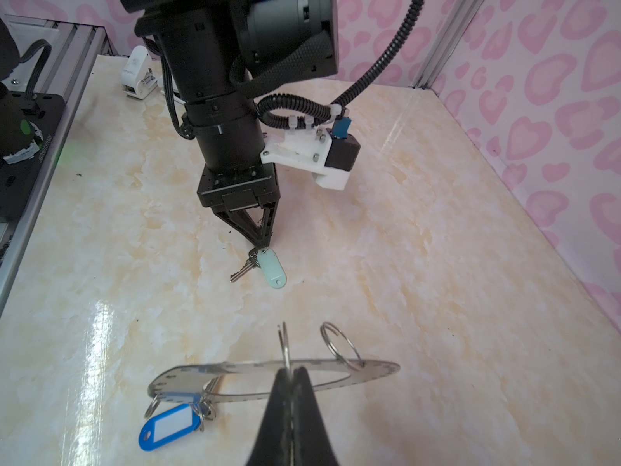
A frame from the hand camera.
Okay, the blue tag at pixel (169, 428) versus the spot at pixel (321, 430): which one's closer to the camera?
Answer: the spot at pixel (321, 430)
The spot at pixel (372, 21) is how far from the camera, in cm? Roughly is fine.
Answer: 58 cm
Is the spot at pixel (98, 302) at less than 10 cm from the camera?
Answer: no
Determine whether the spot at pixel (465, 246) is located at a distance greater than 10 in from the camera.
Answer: yes
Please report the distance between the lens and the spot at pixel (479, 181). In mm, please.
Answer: 501 mm
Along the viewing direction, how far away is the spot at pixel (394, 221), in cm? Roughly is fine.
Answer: 39 cm
